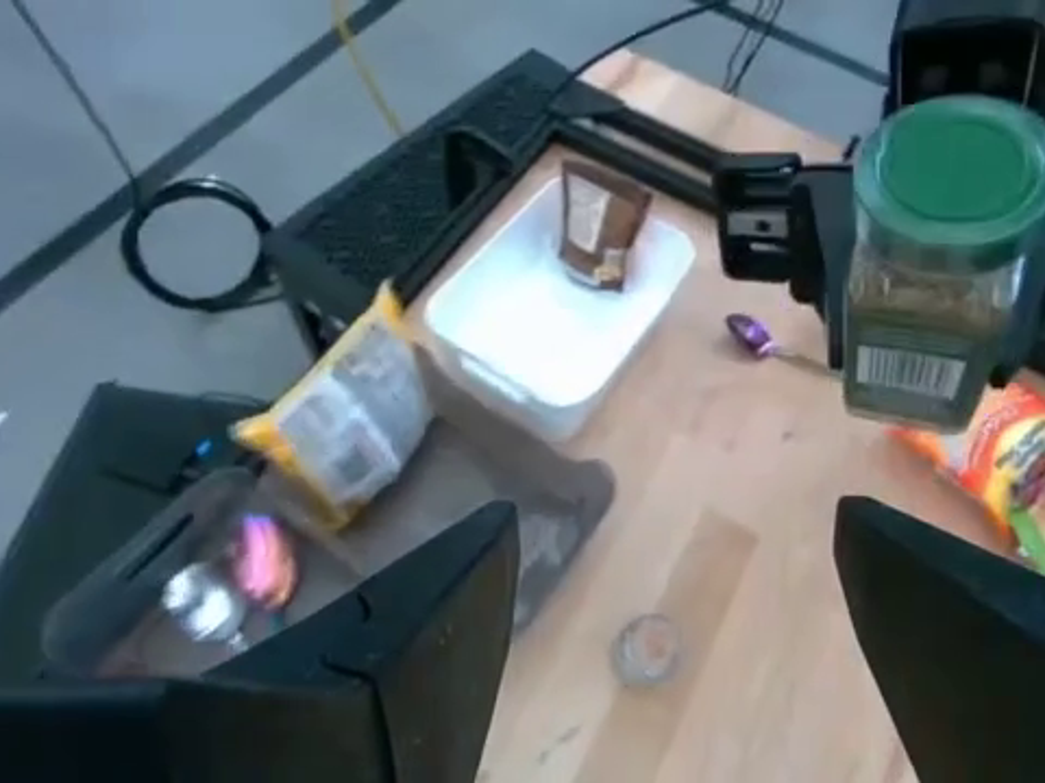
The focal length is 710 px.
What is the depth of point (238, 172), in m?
1.755
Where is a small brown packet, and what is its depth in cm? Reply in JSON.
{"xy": [604, 196], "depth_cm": 55.2}
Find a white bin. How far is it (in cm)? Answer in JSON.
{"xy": [541, 336], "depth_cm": 60.6}
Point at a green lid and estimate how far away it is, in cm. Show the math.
Location: (961, 164)
Edge pixels: (959, 96), (959, 270)
Size in pixels = 270 − 96 = 174 px
Actual size ≈ 4.2 cm
Depth = focal length × actual size ÷ size in pixels = 710 × 4.2 ÷ 174 = 17.1 cm
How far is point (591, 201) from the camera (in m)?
0.562
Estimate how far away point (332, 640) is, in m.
0.064
